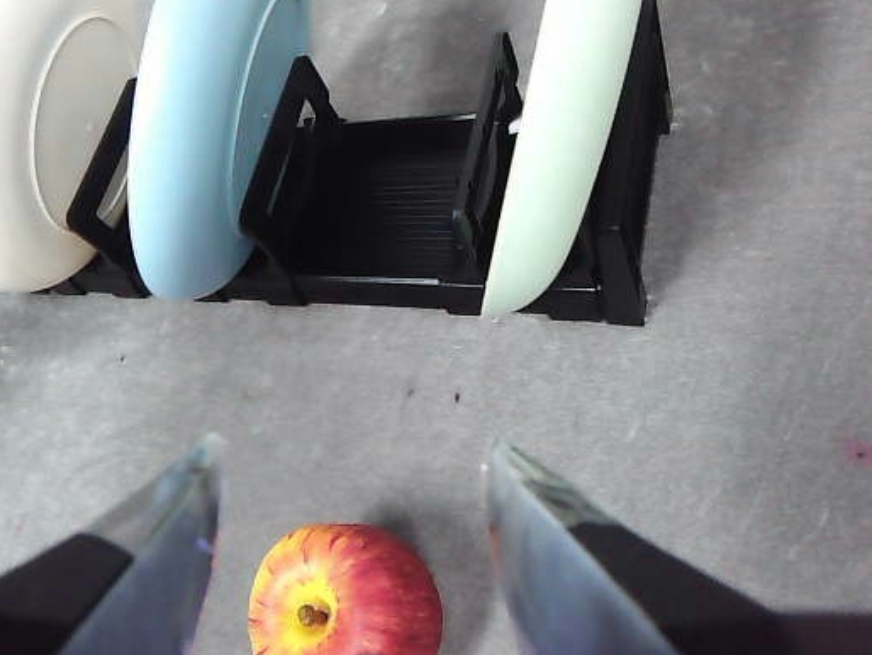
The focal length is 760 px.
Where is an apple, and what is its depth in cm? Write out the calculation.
Location: (345, 606)
Endpoints: (247, 629), (434, 586)
Apparent size = sqrt((434 - 247)^2 + (629 - 586)^2) = 192 px
Actual size: about 7.2 cm
Depth = focal length * actual size / apparent size = 760 * 7.2 / 192 = 28.5 cm
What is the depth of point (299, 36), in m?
0.398
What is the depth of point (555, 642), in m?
0.103
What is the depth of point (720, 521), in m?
0.292
